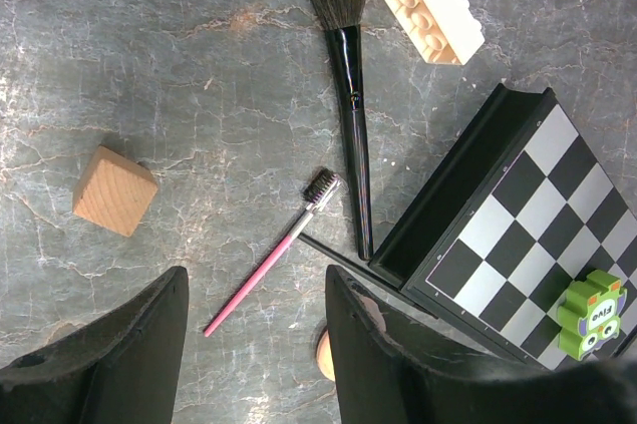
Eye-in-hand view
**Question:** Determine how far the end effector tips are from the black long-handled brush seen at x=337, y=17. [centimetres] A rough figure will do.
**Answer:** 16

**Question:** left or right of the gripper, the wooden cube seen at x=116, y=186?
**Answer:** left

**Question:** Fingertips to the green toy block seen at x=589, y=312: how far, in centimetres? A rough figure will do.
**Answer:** 33

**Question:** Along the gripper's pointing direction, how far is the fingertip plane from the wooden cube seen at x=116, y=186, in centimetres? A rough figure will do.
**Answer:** 6

